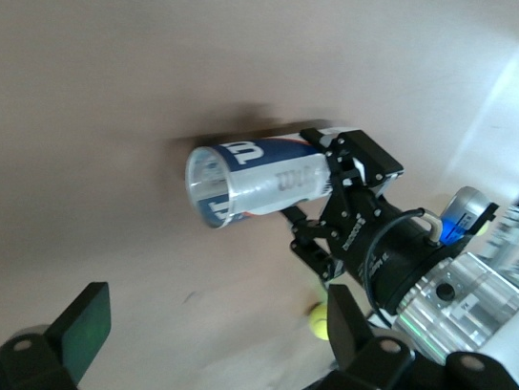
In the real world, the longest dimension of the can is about 13 cm.
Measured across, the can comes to 6 cm.
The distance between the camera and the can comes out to 29 cm.
